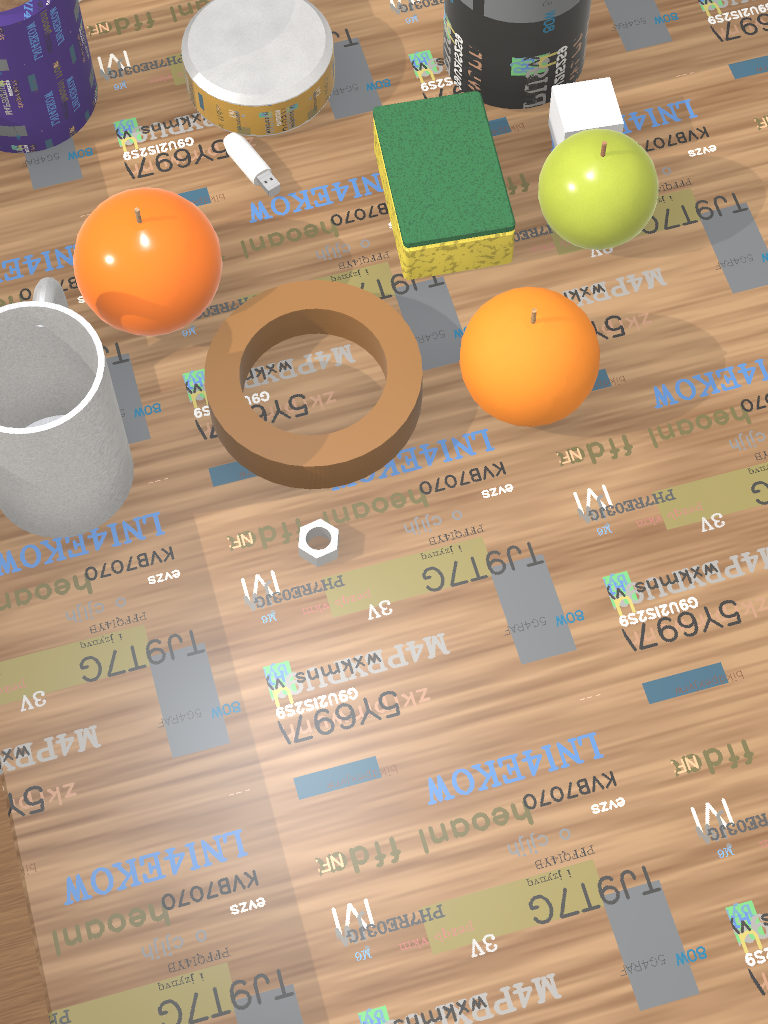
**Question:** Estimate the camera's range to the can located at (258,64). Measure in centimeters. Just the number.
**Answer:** 107.0

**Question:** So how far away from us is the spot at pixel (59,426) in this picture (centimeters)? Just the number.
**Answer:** 88.5

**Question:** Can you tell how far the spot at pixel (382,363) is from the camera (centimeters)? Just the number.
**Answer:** 101.1

